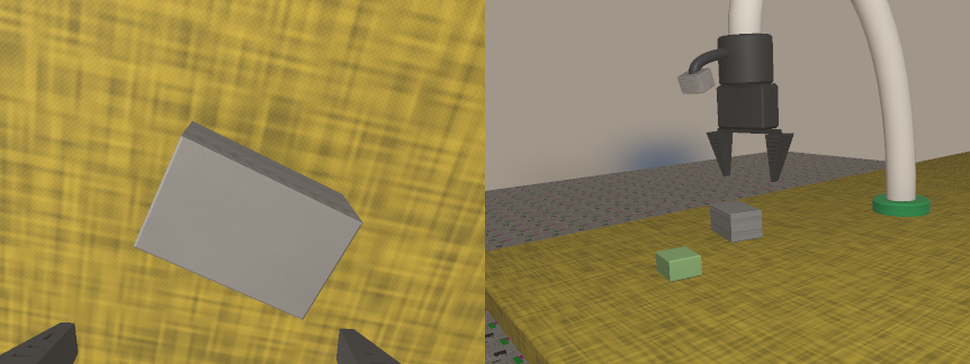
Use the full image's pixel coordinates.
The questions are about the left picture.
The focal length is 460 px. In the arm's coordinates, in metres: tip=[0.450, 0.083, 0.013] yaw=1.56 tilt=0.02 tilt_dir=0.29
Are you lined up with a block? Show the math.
Block: at (247, 222)
Where the gripper would land: (218, 244)
Error right in the image ~ 0.013 m
Error up in the image ~ 0.025 m
Image right, in the arm's axes = (cos(yaw), sin(yaw)) = (cos(1.56), sin(1.56)) = (0.011, 1.000)
Image up, in the arm's axes = (-sin(yaw), cos(yaw)) = (-1.000, 0.011)
Move = error right * image right + error up * image up = 0.013 * (0.011, 1.000) + 0.025 * (-1.000, 0.011) = (-0.025, 0.013) m
Goal = tip + move = (0.450, 0.083) + (-0.025, 0.013) = (0.425, 0.096) m
Distance to move = sqrt((-0.025)**2 + 0.013**2) = 0.028 m
Lined up (within 0.02 m)? 0.028 >= 0.02, so no
